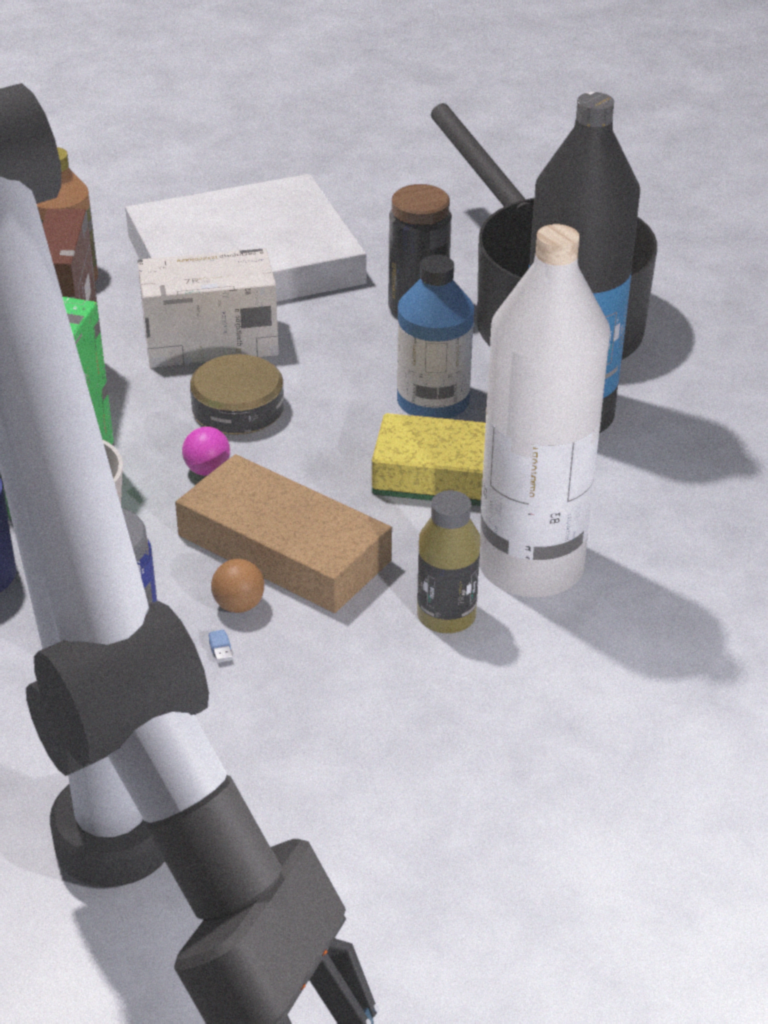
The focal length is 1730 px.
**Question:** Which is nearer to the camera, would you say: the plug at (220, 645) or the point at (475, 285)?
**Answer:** plug at (220, 645)

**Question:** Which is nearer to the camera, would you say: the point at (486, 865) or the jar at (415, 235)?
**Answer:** point at (486, 865)

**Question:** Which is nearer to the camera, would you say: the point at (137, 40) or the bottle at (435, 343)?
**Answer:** bottle at (435, 343)

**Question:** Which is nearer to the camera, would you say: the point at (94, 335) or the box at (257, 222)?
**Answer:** point at (94, 335)

